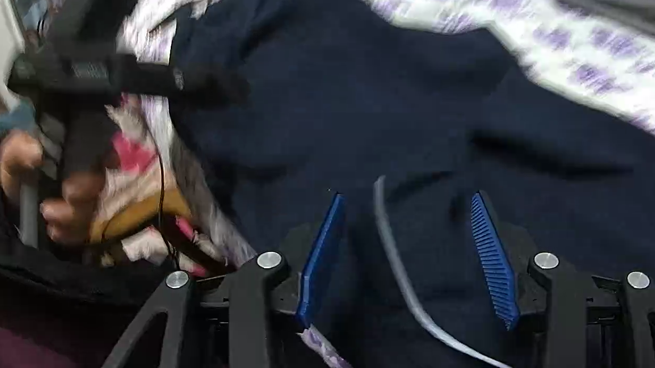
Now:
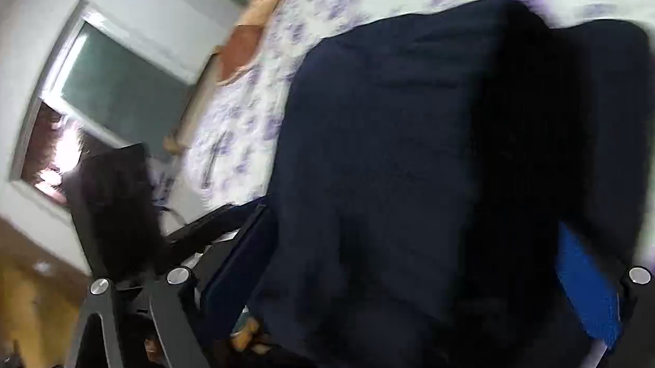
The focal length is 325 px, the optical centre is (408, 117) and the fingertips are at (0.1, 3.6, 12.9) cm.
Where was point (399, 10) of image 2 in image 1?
[527, 53]
